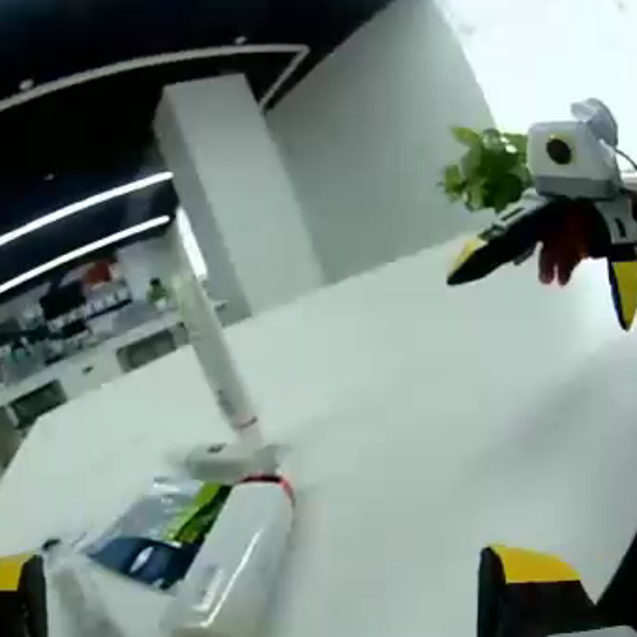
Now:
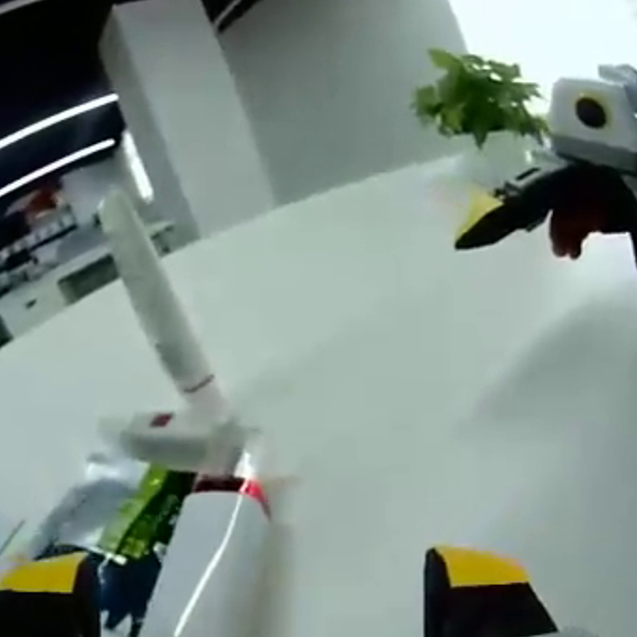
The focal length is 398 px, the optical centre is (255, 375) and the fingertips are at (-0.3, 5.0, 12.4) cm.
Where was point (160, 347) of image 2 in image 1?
[219, 392]
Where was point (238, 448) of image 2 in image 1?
[275, 465]
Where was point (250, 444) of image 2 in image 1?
[282, 459]
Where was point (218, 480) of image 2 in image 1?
[258, 476]
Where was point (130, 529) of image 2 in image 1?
[186, 524]
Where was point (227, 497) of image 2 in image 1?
[266, 488]
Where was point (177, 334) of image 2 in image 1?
[232, 383]
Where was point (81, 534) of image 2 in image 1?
[145, 530]
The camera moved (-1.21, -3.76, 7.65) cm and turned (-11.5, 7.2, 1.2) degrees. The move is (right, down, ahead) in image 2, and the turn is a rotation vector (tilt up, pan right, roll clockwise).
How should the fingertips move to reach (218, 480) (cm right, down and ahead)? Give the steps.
Match in image 1: (258, 476)
Lens distortion: small
Without the rotation = (258, 476) rotated by (11.5, -7.2, -1.2) degrees = (210, 395)
Disparity in y = 395 - 480 = -85 px
Pixels from centre = 395 - 375 = 20 px
Depth = (focal length * move down - pixels from centre * move ahead) / disparity = (398 * (-3.76) - 20 * 7.65) / (-85) = (-1496.48 - 153) / (-85) = -1649.48 / (-85) = 19.4 cm
Right of the camera = (x - centre x) * depth / focal length = (218 - 255) * 19.4 / 398 = -1.8 cm
Down from the camera = (y - centre y) * depth / focal length = (480 - 375) * 19.4 / 398 = 5.1 cm
From the fingertips = (right, down, depth) - fingertips = (-1.8, 5.1, 19.4) - (-0.3, 5.0, 12.4) = (-1.5, 0.1, 7.0) cm
Is that point where the fingertips would close? no
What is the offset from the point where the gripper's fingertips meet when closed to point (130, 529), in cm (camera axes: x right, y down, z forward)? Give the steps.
Match in image 1: (186, 524)
Lens distortion: noticeable, but triangulation still works here
Without the rotation = (186, 524) rotated by (11.5, -7.2, -1.2) degrees = (140, 443)
Disparity in y = 443 - 529 = -86 px
Pixels from centre = 443 - 375 = 68 px
Depth = (focal length * move down - pixels from centre * move ahead) / disparity = (398 * (-3.76) - 68 * 7.65) / (-86) = (-1496.48 - 520.2) / (-86) = -2016.68 / (-86) = 23.4 cm
Right of the camera ≈ -8.1 cm
Down from the camera ≈ 9.9 cm
From the fingertips = (right, down, depth) - fingertips = (-8.1, 9.9, 23.4) - (-0.3, 5.0, 12.4) = (-7.8, 4.9, 11.0) cm
Is that point where the fingertips would close? no
